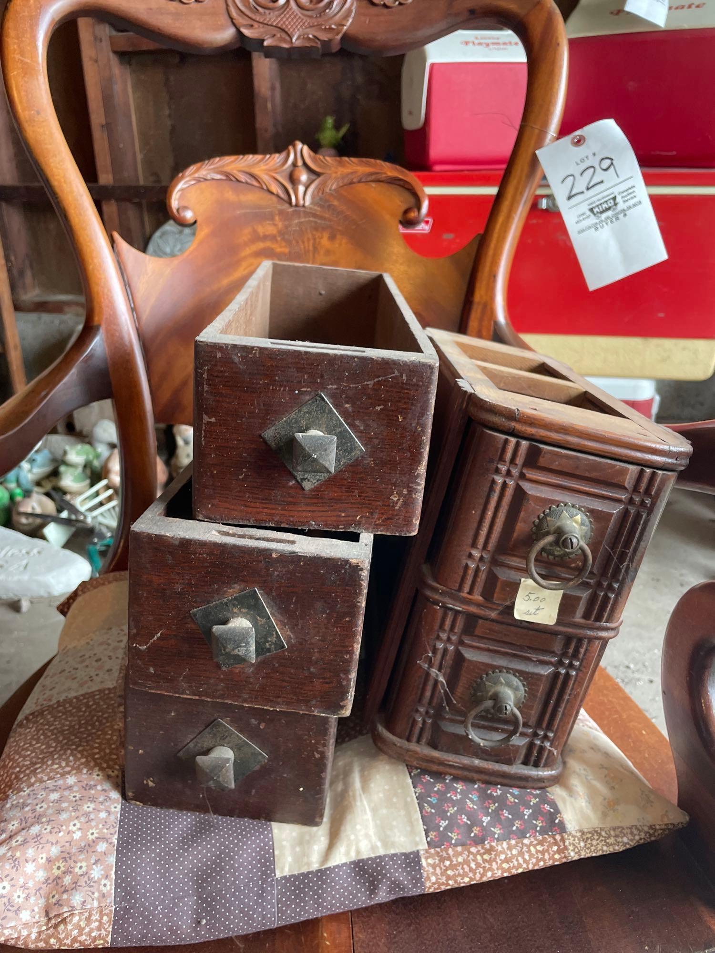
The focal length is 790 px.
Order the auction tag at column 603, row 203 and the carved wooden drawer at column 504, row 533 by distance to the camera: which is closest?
the carved wooden drawer

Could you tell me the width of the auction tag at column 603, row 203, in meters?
about 0.07m

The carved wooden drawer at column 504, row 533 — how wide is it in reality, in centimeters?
about 13cm

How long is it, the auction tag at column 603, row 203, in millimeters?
about 116mm

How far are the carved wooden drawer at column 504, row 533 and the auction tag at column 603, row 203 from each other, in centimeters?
about 31cm

